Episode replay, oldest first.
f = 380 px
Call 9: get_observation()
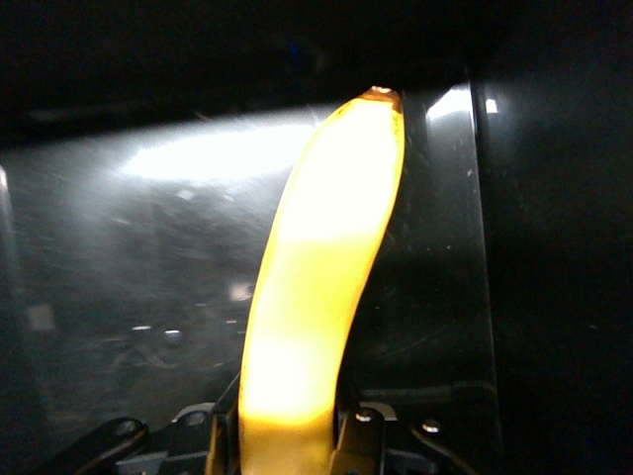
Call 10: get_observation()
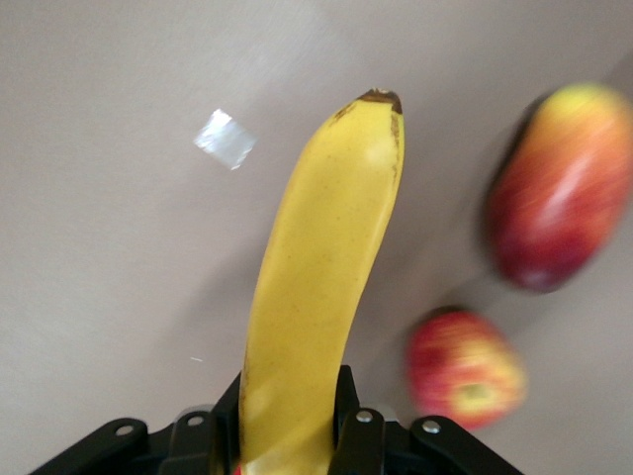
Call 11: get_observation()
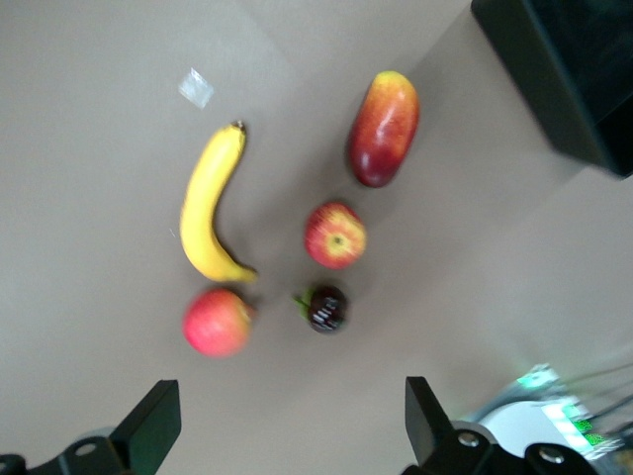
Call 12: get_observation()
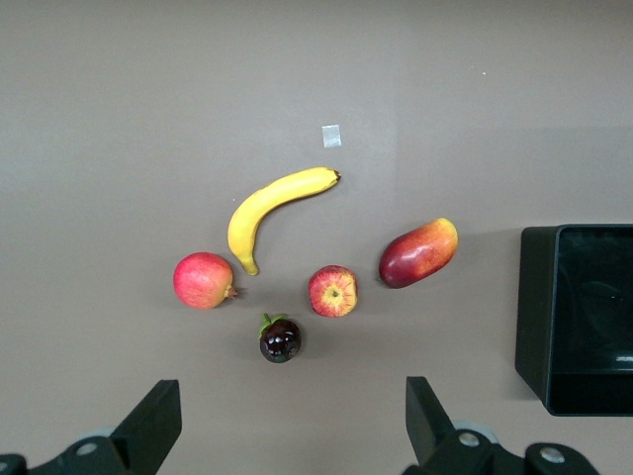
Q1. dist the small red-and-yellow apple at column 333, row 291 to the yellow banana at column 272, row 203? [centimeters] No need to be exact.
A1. 14

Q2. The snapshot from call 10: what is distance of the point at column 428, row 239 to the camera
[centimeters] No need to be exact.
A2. 26

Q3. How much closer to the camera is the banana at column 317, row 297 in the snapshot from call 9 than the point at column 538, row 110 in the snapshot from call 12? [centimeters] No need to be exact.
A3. 41

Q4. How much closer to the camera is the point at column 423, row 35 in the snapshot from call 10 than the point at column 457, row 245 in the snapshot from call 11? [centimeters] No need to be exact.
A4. 29

